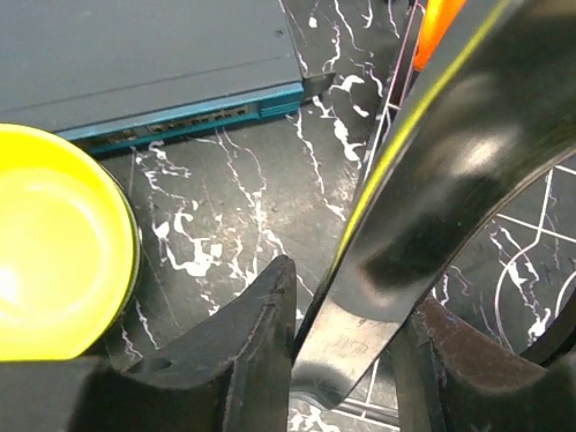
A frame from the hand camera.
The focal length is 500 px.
- depth of the surface at [540, 210]: 32.6cm
- the surface at [90, 76] depth value: 27.8cm
- distant one of the surface at [321, 114], the surface at [230, 389]: The surface at [321, 114]
- estimated depth of the surface at [509, 310]: 31.7cm
- the surface at [345, 372] camera depth: 12.2cm
- the surface at [313, 358] depth estimate: 11.9cm
- line length the surface at [321, 114] to the surface at [313, 358]: 23.1cm
